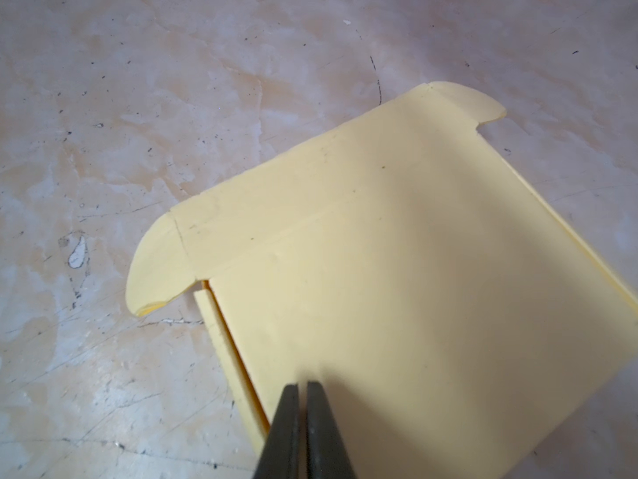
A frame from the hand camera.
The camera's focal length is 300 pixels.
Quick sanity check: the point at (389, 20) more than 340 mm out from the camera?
No
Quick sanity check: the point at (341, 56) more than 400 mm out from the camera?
No
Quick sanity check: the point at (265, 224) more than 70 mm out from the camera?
Yes
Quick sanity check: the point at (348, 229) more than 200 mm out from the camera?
No
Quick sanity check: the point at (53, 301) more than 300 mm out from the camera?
No
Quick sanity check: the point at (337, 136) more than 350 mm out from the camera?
No
